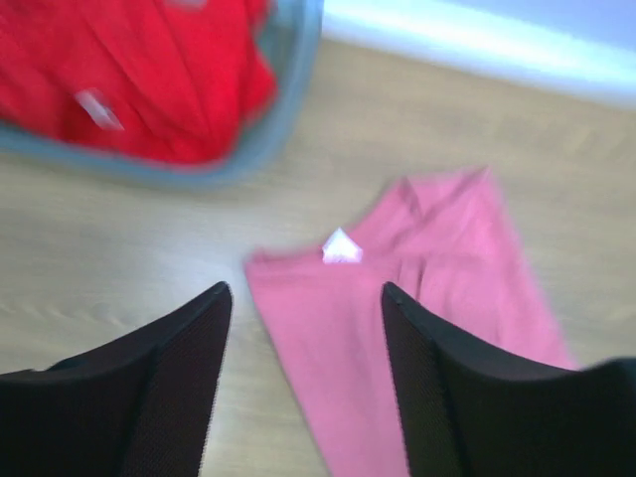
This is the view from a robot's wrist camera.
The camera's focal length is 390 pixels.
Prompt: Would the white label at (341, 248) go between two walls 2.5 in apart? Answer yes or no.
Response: yes

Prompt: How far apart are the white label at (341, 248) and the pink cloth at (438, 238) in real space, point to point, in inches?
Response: 3.9 in

